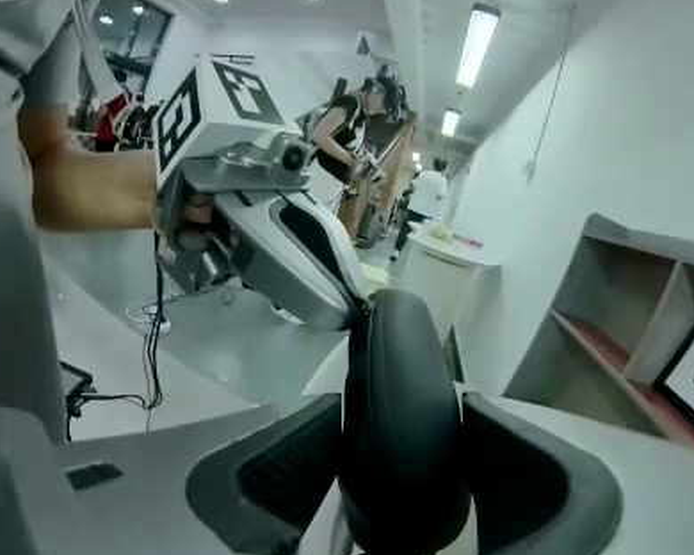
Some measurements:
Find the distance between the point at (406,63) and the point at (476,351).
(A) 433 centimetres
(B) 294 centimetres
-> B
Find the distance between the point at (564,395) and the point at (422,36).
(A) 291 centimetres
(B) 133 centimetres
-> A
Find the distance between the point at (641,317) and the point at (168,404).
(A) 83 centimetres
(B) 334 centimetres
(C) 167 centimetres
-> C
